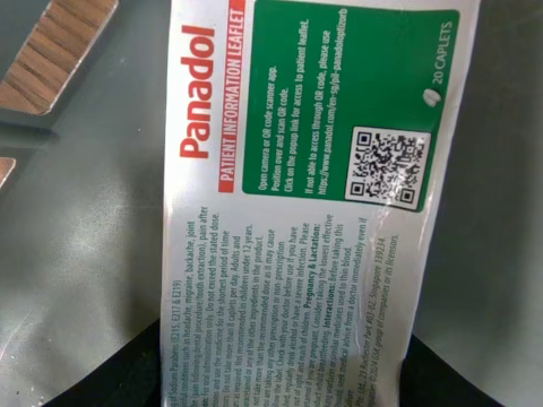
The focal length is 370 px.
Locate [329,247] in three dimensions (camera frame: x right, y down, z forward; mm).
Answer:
(10, 8, 64)

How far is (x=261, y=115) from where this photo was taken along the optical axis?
0.197ft

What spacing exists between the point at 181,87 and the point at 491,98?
2.88 inches

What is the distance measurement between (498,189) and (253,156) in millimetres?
66

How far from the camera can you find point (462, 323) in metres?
0.097

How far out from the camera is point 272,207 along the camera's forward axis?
0.063 m

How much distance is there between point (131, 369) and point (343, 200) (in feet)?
0.162

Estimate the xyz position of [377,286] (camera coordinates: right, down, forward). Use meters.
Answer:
(0.019, 0.015, 0.065)

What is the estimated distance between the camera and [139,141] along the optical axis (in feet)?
0.287

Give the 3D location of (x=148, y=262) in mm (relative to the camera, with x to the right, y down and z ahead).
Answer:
(-31, 15, 92)

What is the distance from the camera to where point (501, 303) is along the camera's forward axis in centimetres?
9.6

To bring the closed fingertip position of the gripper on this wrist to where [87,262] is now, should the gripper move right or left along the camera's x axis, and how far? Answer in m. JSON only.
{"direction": "left", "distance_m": 0.046}

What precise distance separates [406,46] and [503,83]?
45 mm

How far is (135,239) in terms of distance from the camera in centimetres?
9.1

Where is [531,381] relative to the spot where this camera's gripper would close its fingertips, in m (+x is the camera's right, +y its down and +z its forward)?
(0.072, 0.015, 0.004)

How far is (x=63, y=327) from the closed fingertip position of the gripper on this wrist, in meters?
0.054

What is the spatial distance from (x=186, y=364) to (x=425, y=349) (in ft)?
0.152

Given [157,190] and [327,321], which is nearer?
[327,321]

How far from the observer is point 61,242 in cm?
9.3

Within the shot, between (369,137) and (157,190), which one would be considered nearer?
(369,137)

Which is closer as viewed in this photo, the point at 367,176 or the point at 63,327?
the point at 367,176

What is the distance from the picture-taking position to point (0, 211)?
0.300 feet

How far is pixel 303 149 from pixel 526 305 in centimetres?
7.9

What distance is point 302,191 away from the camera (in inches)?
2.46
